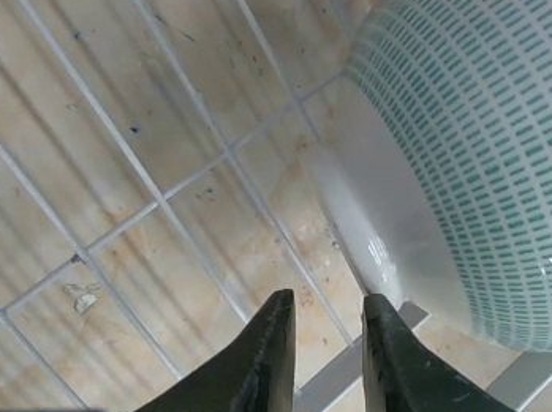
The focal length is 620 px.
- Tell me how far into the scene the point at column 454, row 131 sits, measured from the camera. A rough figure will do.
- Approximately 12cm.
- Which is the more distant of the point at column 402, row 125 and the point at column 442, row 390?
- The point at column 402, row 125 is further away.
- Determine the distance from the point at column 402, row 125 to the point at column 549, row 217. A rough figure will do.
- roughly 4cm
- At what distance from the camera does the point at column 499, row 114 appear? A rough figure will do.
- The camera is 12cm from the point at column 499, row 114.
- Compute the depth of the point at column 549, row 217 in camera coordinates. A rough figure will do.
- Depth: 12cm.
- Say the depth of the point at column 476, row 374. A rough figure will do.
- 30cm, roughly.
